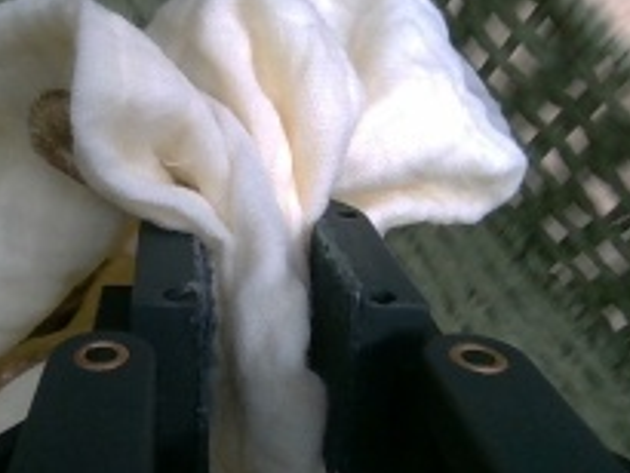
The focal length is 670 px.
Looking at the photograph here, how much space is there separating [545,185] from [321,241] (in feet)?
0.329

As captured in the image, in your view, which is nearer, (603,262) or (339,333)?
(339,333)

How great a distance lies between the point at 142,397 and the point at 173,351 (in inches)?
0.59

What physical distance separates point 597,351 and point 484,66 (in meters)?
0.084

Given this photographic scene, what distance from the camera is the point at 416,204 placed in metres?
0.125

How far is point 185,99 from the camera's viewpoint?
9.3 cm

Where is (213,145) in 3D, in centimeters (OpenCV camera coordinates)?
(-1.5, -1.3, 9.5)

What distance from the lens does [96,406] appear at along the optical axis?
6.1 centimetres

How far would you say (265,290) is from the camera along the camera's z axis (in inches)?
3.64

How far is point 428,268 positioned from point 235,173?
105 mm

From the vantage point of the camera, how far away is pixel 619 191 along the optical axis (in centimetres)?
16.1

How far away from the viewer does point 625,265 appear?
17.3cm

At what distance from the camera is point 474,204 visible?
13.1 centimetres

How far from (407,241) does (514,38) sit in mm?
60

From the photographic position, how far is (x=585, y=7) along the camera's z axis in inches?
5.61

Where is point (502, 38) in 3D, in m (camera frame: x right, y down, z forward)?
(0.042, -0.045, 0.160)

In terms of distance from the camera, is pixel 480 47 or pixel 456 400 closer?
pixel 456 400

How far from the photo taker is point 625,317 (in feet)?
0.603

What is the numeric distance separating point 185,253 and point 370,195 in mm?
43

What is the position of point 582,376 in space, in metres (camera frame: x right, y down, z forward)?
(0.069, 0.037, 0.194)

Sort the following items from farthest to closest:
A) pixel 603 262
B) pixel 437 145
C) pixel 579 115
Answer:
pixel 603 262
pixel 579 115
pixel 437 145

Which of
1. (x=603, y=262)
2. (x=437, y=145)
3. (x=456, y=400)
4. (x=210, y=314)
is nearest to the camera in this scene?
(x=456, y=400)
